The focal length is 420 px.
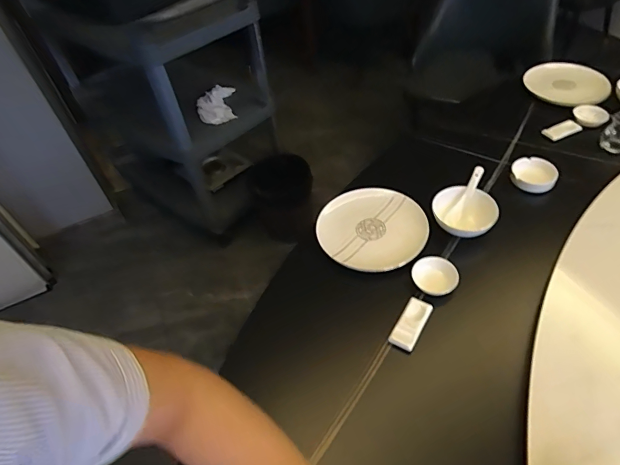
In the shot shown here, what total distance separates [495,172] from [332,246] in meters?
0.407

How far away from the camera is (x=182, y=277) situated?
175.4 centimetres

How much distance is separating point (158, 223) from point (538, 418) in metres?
1.797

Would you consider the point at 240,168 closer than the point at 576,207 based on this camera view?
No

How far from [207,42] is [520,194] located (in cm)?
106.8

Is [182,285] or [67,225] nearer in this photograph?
[182,285]

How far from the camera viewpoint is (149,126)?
1868mm

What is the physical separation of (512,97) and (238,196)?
1.187m

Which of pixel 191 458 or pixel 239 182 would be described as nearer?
pixel 191 458

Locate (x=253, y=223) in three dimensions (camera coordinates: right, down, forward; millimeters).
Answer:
(-242, -40, 1830)

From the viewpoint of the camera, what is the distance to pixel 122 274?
205.0cm

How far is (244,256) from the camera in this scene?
5.943 ft

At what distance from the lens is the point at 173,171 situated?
6.465ft

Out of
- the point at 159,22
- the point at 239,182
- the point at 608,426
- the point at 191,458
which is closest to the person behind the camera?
the point at 191,458

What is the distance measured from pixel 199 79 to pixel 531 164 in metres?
1.424

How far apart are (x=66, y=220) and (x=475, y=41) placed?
201.3 cm

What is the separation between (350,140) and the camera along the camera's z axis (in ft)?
8.503

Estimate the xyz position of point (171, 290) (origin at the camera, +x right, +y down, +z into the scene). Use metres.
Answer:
(-0.552, 0.232, 1.718)

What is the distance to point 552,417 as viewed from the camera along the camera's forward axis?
0.501m

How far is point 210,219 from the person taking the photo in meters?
1.886

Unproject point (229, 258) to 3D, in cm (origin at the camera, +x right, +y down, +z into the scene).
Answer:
(-34.3, 11.1, 181.7)

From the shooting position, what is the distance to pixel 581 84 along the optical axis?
1.025 metres

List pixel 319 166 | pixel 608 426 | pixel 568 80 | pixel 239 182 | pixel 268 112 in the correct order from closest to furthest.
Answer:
1. pixel 608 426
2. pixel 568 80
3. pixel 268 112
4. pixel 239 182
5. pixel 319 166
